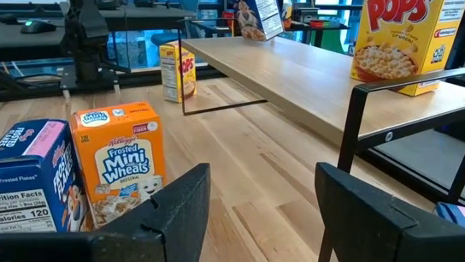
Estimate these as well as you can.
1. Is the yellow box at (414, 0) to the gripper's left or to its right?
Right.
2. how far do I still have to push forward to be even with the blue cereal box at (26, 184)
Approximately 6.6 centimeters.
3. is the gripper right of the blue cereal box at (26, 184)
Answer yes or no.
Yes.
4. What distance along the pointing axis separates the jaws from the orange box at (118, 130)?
Approximately 13.3 centimeters.
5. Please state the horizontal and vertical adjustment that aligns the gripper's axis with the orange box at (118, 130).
12.0 centimeters left; 3.4 centimeters down.
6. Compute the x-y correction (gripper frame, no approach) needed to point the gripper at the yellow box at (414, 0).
13.7 centimeters right; 7.5 centimeters up.
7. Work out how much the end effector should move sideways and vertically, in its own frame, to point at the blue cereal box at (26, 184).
15.8 centimeters left; 4.7 centimeters down.
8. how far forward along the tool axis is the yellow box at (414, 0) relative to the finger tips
Approximately 16.0 centimeters.
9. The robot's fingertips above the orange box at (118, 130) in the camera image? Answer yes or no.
No.
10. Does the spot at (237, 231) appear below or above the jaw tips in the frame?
Below.
